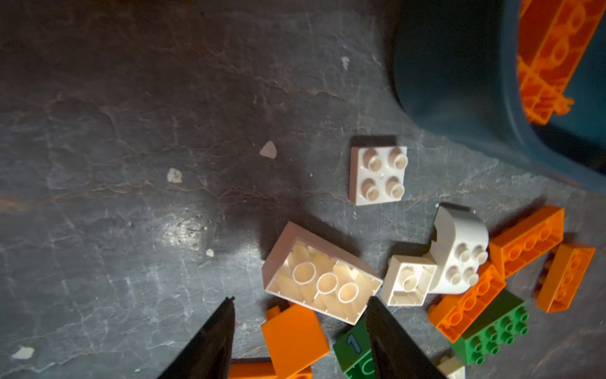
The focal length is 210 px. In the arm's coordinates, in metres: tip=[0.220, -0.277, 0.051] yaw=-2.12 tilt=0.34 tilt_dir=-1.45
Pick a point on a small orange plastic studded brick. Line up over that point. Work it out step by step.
Small orange plastic studded brick: at (457, 311)
Spot straight below the gripper: (291, 279)
Gap right in the picture ≈ 0.139 m
Gap up in the picture ≈ -0.062 m
Picture right, in the arm's axes = (cos(yaw), sin(yaw)) = (cos(-2.12), sin(-2.12)) = (-0.522, -0.853)
Picture up, in the arm's axes = (-sin(yaw), cos(yaw)) = (0.853, -0.522)
Move = gap right × picture right + gap up × picture up = 0.139 × (-0.522, -0.853) + (-0.062) × (0.853, -0.522) = (-0.125, -0.086) m
Target = tip + move = (0.220, -0.277) + (-0.125, -0.086) = (0.095, -0.363) m
Distance to move = √((-0.125)² + (-0.086)²) = 0.152 m
Lined up before the move (within 0.02 m)? 0.152 ≥ 0.02, so no
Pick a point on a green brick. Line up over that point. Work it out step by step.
Green brick: at (497, 325)
Spot straight below the gripper: (291, 279)
Gap right in the picture ≈ 0.177 m
Gap up in the picture ≈ -0.078 m
Picture right, in the arm's axes = (cos(yaw), sin(yaw)) = (cos(-2.12), sin(-2.12)) = (-0.522, -0.853)
Picture up, in the arm's axes = (-sin(yaw), cos(yaw)) = (0.853, -0.522)
Move = gap right × picture right + gap up × picture up = 0.177 × (-0.522, -0.853) + (-0.078) × (0.853, -0.522) = (-0.159, -0.110) m
Target = tip + move = (0.220, -0.277) + (-0.159, -0.110) = (0.061, -0.387) m
Distance to move = √((-0.159)² + (-0.110)²) = 0.193 m
Lined up before the move (within 0.02 m)? 0.193 ≥ 0.02, so no
